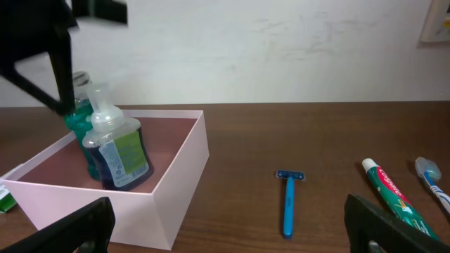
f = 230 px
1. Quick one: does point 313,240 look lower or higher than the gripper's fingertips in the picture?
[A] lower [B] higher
[A]
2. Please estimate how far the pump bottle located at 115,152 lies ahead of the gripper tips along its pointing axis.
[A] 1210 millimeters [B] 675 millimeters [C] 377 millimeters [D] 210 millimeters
[D]
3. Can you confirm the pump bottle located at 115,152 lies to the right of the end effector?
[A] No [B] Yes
[A]
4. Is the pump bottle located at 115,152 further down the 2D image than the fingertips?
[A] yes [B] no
[B]
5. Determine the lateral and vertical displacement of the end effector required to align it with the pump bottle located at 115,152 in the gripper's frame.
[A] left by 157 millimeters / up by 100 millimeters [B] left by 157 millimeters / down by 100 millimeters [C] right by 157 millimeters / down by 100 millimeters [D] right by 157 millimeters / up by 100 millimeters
[B]
